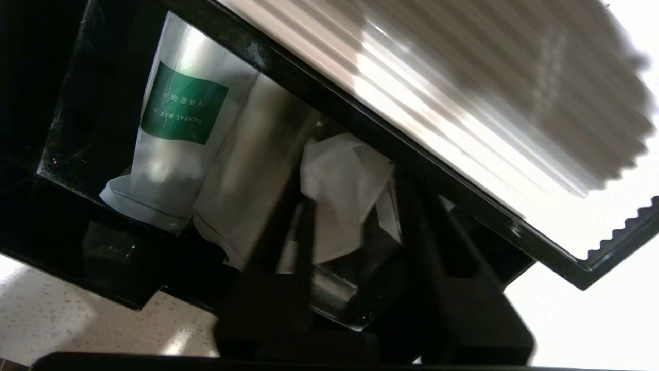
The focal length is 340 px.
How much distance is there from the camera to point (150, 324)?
0.721 ft

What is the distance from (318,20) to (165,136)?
8.2cm

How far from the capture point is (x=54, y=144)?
151mm

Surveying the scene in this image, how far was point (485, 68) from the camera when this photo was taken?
0.288 feet

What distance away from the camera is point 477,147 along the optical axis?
0.317ft

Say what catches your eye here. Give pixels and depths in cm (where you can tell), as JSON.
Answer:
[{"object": "green label", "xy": [179, 113], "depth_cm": 12.9}, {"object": "drawer", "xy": [66, 128], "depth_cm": 14.9}, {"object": "small white sachet", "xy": [340, 196]}]

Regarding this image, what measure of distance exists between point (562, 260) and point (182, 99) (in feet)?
0.481

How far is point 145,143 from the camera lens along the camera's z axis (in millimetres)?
133

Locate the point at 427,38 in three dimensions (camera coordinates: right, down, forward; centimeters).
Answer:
(2.5, -3.8, 8.4)

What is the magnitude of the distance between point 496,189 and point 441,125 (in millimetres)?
28

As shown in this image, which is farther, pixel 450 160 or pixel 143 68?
pixel 143 68

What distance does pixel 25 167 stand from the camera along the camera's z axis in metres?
0.148

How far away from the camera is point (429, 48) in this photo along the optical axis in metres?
0.085

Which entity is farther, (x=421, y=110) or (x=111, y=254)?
(x=111, y=254)

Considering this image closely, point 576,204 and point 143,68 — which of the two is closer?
point 576,204

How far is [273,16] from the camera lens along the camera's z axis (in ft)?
0.264

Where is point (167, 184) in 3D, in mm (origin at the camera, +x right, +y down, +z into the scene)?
(-72, -3, 149)

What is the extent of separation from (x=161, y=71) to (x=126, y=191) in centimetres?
6.1
